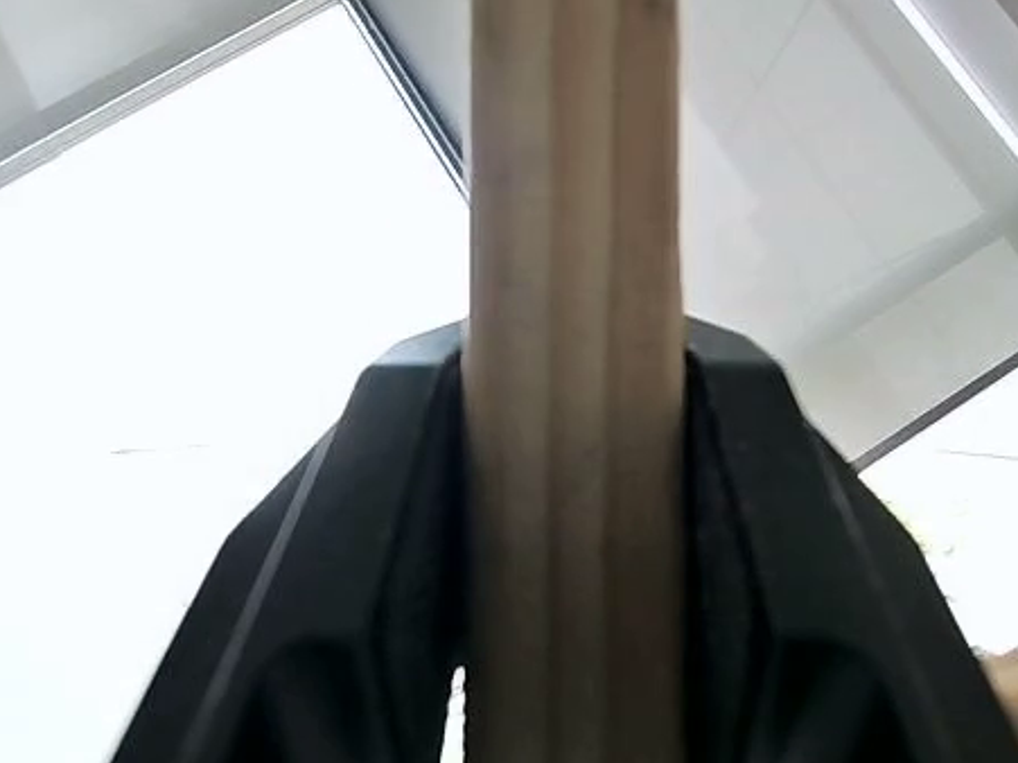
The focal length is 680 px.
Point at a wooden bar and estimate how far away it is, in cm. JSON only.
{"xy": [578, 330], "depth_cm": 7.2}
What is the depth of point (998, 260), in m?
1.635
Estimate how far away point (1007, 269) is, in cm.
163.2
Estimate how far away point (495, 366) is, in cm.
7.2
